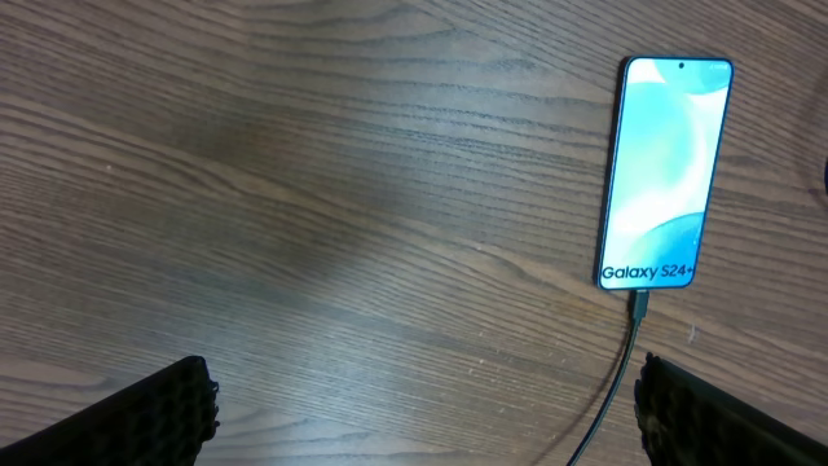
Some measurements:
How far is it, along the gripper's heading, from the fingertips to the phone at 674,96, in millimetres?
211 millimetres.
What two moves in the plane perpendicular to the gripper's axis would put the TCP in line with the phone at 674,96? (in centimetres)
17 centimetres to the right; 3 centimetres up.
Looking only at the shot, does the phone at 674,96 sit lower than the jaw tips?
No.
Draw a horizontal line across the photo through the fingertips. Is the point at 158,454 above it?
No.
